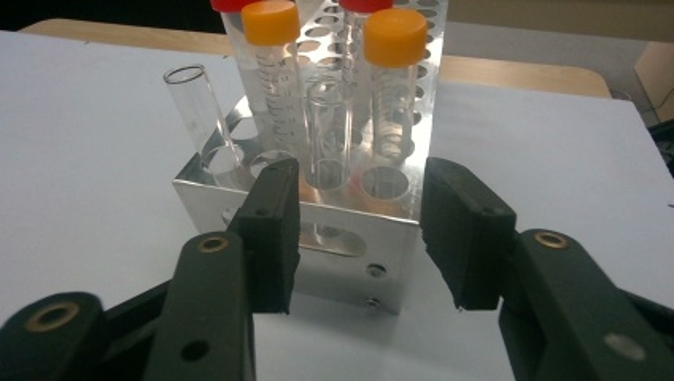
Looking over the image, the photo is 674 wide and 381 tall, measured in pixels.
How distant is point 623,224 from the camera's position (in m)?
0.209

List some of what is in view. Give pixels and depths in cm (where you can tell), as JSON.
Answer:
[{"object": "uncapped clear tube", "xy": [328, 127]}, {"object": "rack", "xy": [199, 186], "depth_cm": 14.2}]

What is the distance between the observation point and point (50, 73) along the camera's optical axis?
1.241 ft

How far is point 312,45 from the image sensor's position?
0.232 m

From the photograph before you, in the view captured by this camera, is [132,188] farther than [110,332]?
Yes

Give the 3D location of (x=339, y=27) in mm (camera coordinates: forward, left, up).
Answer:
(253, -2, 120)

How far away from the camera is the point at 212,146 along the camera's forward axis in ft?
0.471

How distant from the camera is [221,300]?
0.190ft

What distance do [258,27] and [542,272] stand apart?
0.374 feet

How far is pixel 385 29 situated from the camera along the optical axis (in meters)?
0.110

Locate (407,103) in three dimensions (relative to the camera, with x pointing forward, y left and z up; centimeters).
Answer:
(12.9, -2.7, 3.2)

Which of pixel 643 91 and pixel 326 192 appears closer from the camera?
pixel 326 192

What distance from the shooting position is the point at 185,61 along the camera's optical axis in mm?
386

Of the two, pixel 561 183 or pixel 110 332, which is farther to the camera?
pixel 561 183

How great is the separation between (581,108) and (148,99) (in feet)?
1.294

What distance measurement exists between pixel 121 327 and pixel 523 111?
321mm

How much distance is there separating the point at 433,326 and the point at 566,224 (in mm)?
112

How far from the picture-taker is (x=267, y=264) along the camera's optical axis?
80 millimetres
